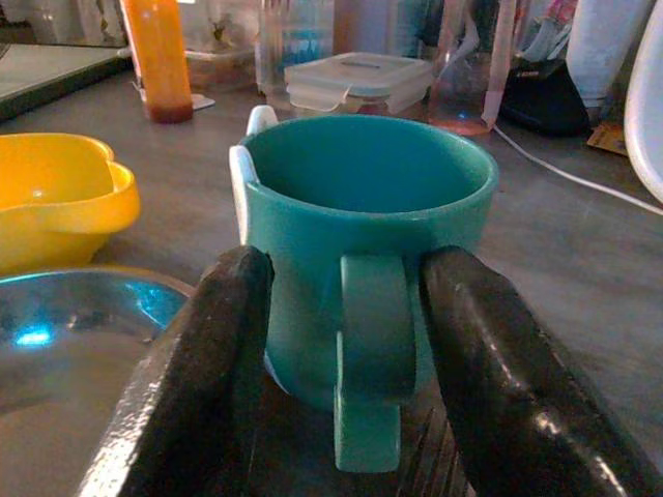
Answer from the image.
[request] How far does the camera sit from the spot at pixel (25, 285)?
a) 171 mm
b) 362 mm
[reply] a
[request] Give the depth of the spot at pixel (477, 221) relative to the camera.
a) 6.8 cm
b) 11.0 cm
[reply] b
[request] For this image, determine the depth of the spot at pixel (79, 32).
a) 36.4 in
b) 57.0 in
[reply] a
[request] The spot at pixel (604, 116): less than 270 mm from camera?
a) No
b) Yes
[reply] a
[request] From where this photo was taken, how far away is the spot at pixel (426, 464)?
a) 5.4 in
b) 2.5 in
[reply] a
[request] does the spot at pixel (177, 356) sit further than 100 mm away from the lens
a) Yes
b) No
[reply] b
